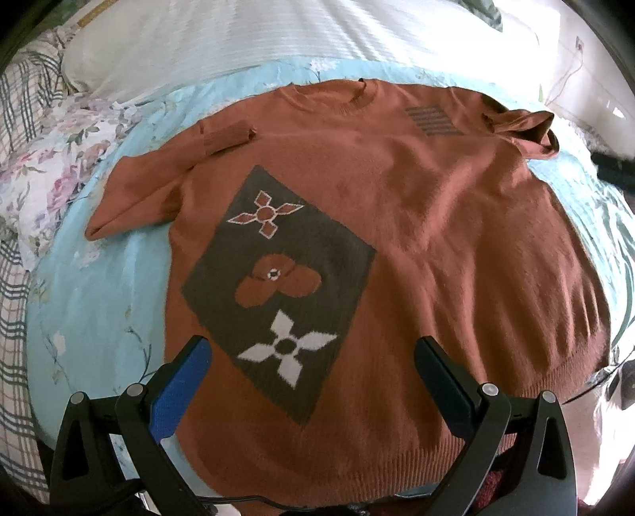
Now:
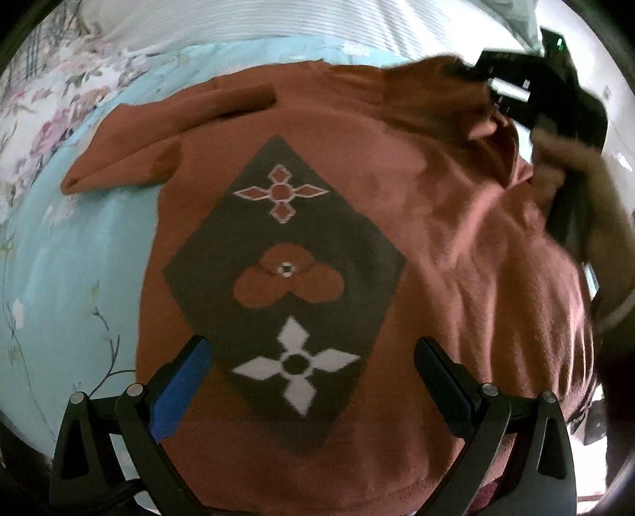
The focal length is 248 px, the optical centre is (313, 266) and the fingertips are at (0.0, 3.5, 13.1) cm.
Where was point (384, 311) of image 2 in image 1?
[358, 296]
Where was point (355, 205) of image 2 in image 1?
[328, 213]
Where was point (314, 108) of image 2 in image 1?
[288, 134]
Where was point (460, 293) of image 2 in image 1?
[433, 272]
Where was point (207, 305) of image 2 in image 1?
[216, 310]
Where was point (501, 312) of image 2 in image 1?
[479, 283]
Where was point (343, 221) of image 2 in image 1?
[319, 228]
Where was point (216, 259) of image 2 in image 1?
[219, 275]
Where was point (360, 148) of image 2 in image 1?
[330, 162]
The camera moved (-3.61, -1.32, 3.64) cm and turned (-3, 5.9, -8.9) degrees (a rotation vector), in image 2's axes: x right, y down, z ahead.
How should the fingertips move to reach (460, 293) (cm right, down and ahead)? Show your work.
In image 1: (433, 272)
Lens distortion: too large to triangulate
Depth by eye ≈ 17.4 cm
Right of the camera ≈ 12.0 cm
Down from the camera ≈ 2.2 cm
Offset = (right, down, depth) - fingertips = (12.0, 2.2, 17.4) - (0.0, 3.5, 13.1) = (12.0, -1.3, 4.3) cm
Is that point where the fingertips would close? no
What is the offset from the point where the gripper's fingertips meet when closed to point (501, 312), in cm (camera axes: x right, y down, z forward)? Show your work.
In image 1: (479, 283)
Lens distortion: too large to triangulate
Depth by eye ≈ 17.5 cm
Right of the camera ≈ 17.2 cm
Down from the camera ≈ 4.2 cm
Offset = (right, down, depth) - fingertips = (17.2, 4.2, 17.5) - (0.0, 3.5, 13.1) = (17.2, 0.7, 4.4) cm
Is that point where the fingertips would close? no
